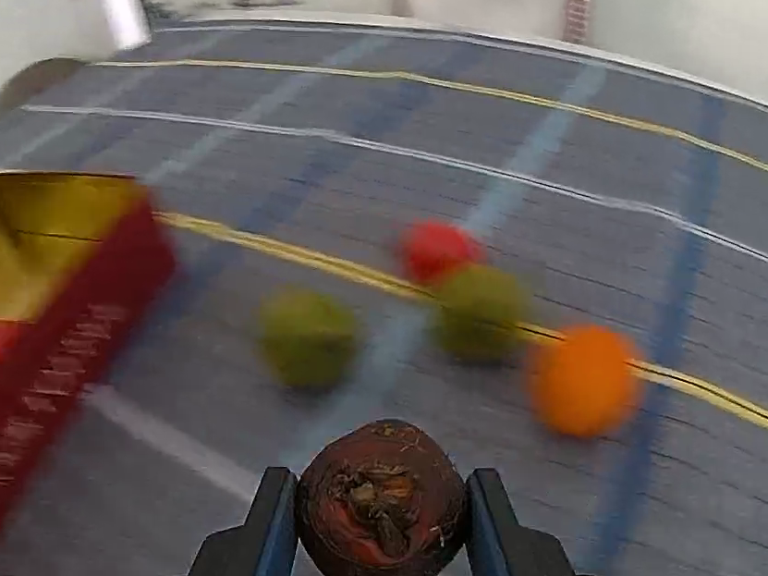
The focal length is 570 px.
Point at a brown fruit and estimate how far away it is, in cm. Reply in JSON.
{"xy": [381, 502], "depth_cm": 10.5}
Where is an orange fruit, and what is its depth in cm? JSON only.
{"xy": [586, 385], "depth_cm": 17.4}
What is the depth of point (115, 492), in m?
0.188
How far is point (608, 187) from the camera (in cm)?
28.8
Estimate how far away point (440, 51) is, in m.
0.451
